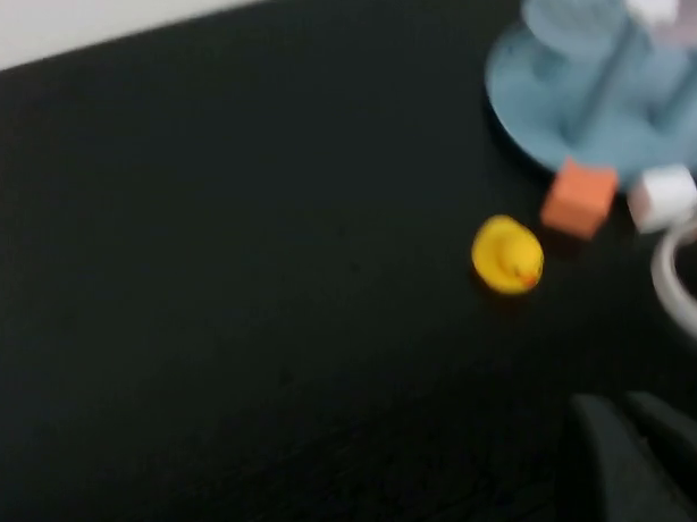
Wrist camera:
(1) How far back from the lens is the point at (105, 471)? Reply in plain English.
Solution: 422 millimeters.
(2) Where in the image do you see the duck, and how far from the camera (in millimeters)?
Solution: (507, 253), 469 millimeters
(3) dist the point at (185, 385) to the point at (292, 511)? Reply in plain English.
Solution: Around 108 millimeters, point to point.
